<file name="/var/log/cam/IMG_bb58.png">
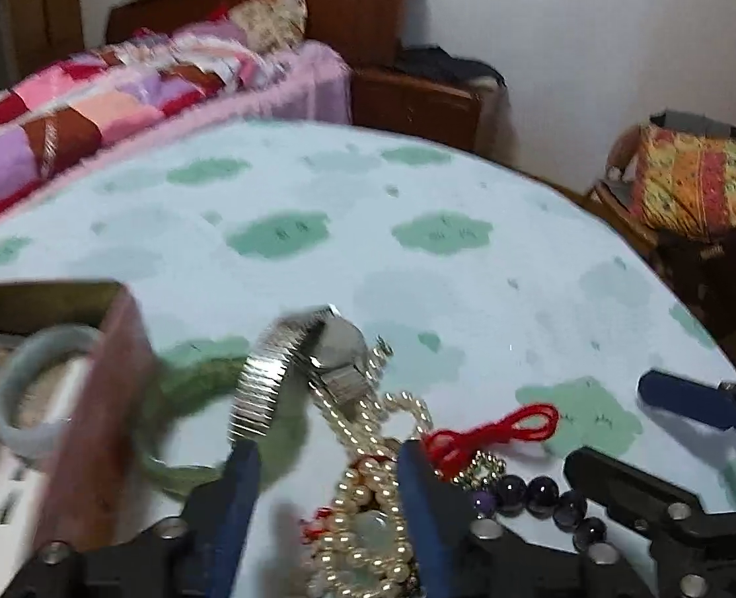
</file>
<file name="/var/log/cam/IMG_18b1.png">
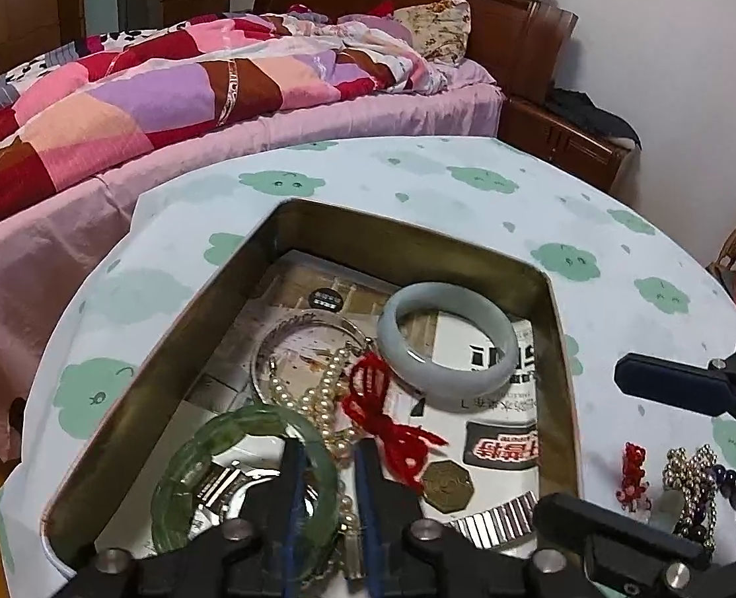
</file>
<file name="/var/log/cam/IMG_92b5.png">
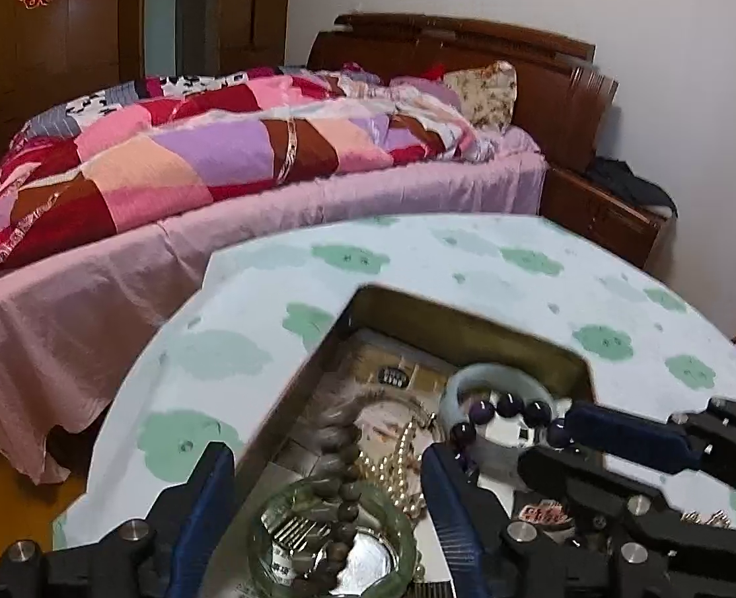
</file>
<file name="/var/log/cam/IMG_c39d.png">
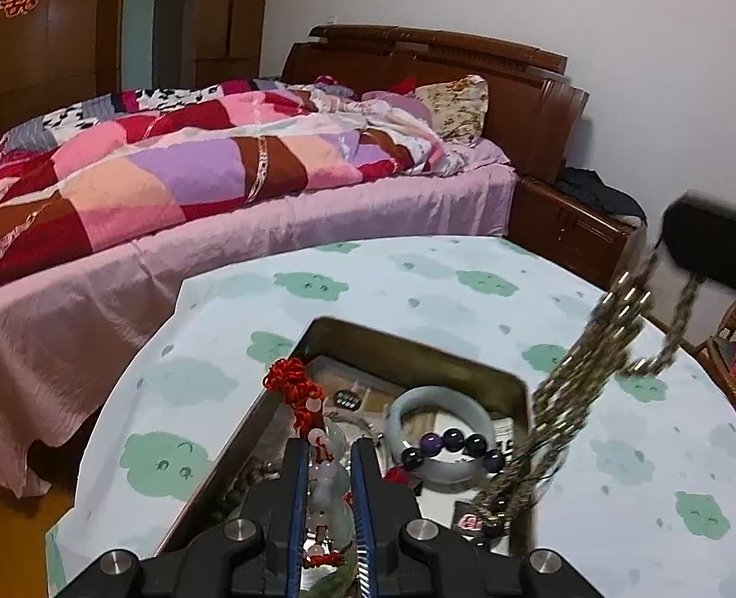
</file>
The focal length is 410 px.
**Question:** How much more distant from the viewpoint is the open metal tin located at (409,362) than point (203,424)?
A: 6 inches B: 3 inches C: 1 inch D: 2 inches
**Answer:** D

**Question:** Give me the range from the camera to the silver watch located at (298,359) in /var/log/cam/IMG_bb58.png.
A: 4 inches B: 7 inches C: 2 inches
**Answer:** B

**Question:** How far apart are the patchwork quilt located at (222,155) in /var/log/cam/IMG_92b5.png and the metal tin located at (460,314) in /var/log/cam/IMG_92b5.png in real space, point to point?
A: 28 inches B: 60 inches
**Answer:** A

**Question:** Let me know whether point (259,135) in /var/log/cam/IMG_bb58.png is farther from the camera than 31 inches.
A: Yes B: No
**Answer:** B

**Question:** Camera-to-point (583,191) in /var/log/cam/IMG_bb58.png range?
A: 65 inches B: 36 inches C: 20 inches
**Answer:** A

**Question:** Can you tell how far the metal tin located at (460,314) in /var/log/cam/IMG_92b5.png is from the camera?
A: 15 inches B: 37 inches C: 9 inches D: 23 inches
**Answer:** C

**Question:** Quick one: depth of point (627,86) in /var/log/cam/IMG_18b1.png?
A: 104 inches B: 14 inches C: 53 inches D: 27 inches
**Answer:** C

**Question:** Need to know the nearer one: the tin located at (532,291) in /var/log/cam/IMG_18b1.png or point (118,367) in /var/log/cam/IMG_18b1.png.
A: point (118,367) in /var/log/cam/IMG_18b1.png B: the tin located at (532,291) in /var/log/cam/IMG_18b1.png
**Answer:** A

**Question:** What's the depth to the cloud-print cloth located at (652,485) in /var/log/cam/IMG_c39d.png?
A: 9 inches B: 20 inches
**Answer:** A

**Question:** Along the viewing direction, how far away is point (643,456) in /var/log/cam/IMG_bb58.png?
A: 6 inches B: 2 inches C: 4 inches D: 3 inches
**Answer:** A

